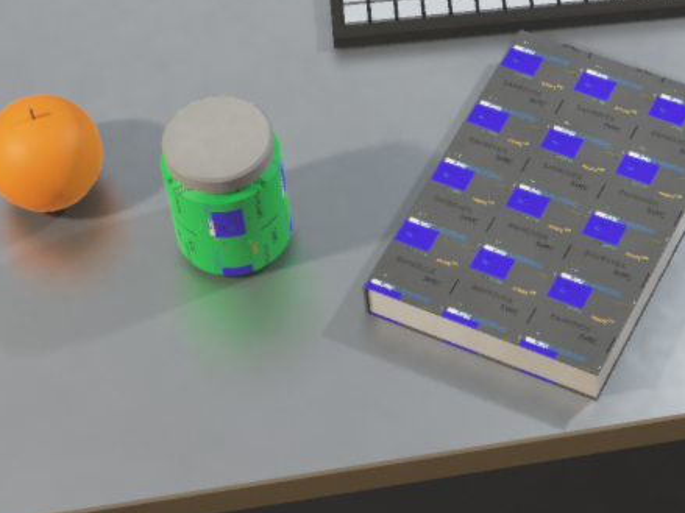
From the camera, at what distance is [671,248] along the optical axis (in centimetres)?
144.0

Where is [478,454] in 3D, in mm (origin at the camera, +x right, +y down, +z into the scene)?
(84, 123, 1377)

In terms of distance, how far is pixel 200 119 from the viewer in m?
1.410

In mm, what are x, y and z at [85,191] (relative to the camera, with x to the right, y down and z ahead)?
(-171, -44, 1483)

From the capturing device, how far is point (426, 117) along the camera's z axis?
153.1 cm

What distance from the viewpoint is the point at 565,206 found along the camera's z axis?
1439 millimetres

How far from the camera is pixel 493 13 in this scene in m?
1.564

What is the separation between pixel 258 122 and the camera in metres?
1.405

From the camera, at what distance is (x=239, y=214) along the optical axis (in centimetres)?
140.6

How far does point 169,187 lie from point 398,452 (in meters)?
0.223

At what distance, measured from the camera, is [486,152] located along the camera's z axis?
1.471 metres
